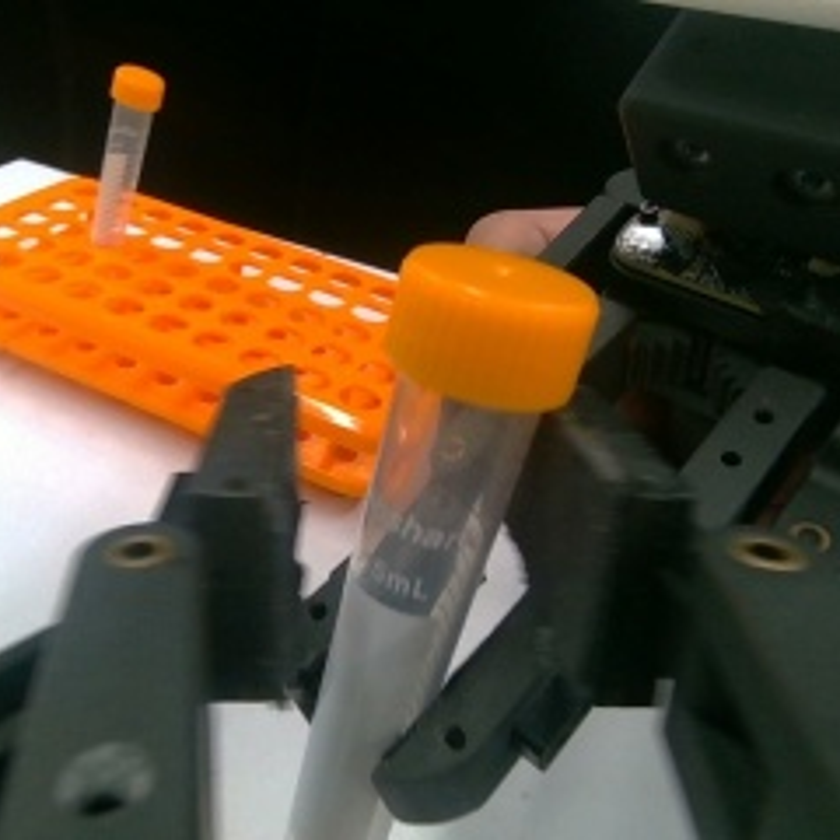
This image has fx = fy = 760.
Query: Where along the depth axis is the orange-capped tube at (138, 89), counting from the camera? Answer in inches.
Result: I'd say 12.6 in.
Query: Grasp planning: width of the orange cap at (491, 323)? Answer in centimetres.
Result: Maybe 2.1 cm.
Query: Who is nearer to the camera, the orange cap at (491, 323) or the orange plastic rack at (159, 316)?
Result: The nearer one is the orange cap.
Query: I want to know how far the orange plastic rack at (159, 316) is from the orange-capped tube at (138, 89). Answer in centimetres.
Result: About 9.6 cm, straight-line.
